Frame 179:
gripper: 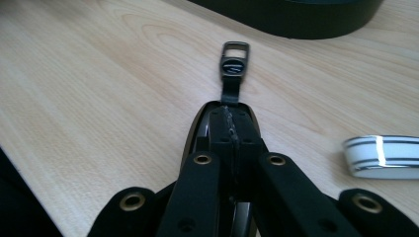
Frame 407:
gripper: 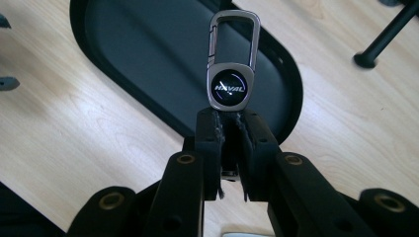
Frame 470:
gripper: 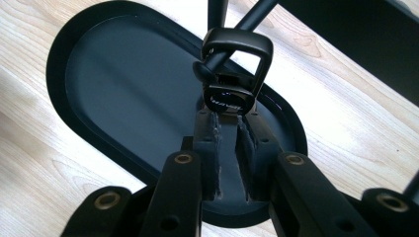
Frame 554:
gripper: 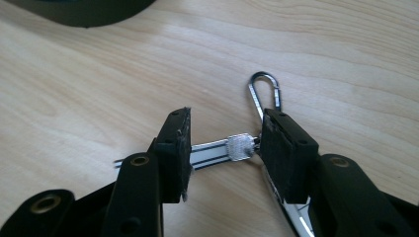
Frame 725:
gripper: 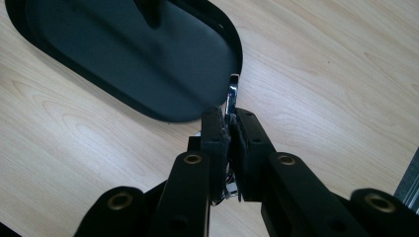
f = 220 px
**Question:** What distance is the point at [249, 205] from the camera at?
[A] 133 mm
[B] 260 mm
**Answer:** B

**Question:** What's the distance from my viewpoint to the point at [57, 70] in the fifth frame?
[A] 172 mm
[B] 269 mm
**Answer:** B

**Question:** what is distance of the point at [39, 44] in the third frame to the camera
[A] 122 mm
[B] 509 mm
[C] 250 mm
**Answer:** C

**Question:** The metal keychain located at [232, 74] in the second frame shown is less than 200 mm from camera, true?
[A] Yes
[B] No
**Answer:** A

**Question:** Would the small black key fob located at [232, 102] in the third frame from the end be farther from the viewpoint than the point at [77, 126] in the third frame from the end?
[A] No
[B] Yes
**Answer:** A

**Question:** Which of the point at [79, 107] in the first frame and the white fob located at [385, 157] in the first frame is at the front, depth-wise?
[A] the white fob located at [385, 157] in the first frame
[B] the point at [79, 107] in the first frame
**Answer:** A

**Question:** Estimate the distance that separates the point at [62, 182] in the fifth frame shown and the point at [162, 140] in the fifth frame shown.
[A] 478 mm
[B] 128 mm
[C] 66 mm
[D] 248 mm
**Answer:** B

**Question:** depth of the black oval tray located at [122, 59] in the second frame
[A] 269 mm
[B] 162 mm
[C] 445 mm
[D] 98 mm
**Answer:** A

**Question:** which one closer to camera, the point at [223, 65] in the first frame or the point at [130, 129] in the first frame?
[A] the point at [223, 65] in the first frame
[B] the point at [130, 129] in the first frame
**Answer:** B

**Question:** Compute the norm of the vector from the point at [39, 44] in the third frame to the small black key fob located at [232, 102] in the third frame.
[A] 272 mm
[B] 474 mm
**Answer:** A

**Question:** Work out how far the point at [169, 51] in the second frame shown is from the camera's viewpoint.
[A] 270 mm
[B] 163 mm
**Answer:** A

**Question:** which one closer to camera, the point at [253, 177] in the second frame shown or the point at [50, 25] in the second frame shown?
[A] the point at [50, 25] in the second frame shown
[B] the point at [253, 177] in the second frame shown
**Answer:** B

